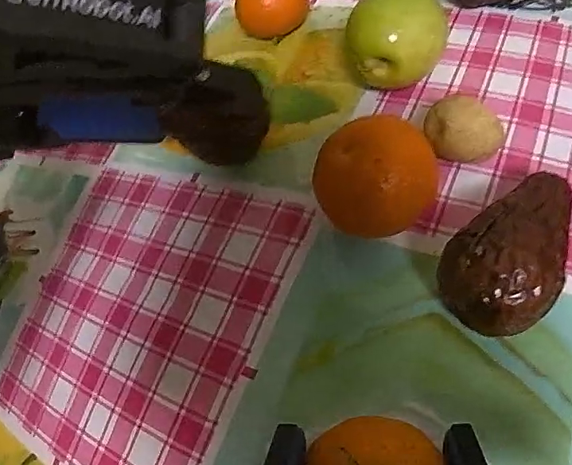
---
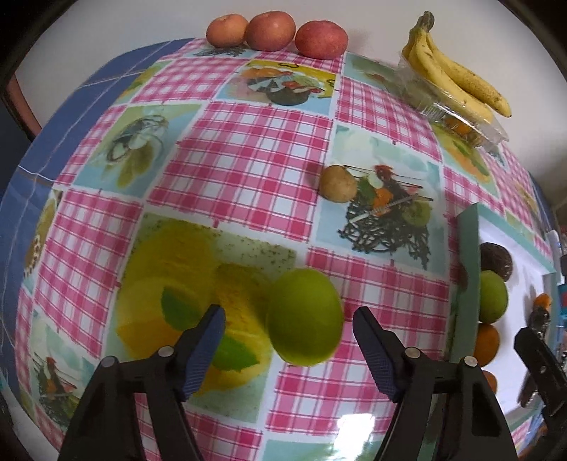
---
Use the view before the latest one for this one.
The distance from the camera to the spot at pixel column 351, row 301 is 0.144 m.
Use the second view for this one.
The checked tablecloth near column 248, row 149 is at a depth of 0.150 m.
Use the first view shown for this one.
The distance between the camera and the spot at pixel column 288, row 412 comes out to 0.134 m.
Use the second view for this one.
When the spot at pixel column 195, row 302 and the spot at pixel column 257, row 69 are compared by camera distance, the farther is the spot at pixel column 257, row 69.
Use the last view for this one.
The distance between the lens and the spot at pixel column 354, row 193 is 0.130 m.
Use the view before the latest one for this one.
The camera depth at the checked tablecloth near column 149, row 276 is 0.179 m.
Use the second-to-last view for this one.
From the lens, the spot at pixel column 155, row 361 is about 0.158 m away.
